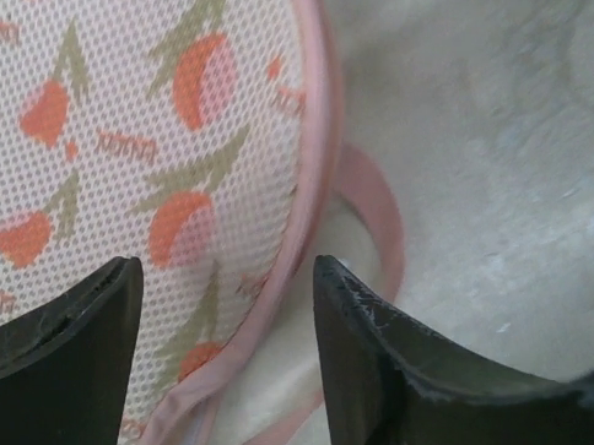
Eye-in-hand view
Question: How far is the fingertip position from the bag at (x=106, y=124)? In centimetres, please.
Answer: 6.8 centimetres

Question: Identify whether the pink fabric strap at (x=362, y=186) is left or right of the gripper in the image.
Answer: Right

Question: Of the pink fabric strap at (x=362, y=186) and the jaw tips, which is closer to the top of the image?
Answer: The pink fabric strap at (x=362, y=186)

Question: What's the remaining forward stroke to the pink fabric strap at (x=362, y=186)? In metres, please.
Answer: 0.058 metres

